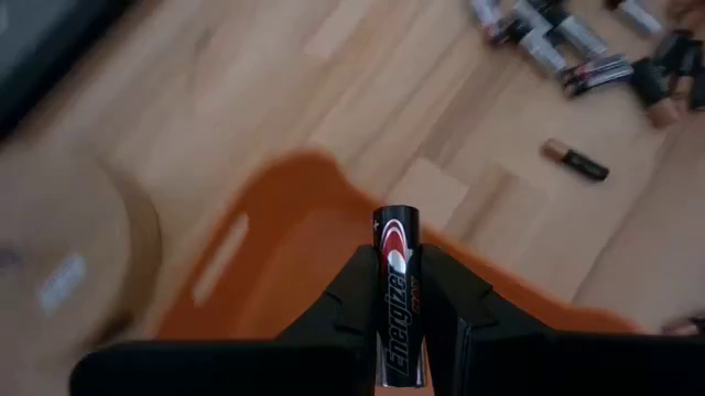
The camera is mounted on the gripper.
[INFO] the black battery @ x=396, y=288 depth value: 91 millimeters.
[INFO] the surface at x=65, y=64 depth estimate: 264 millimeters.
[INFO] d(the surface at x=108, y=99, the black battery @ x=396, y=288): 280 millimeters.
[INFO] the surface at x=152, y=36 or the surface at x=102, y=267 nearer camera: The surface at x=102, y=267.
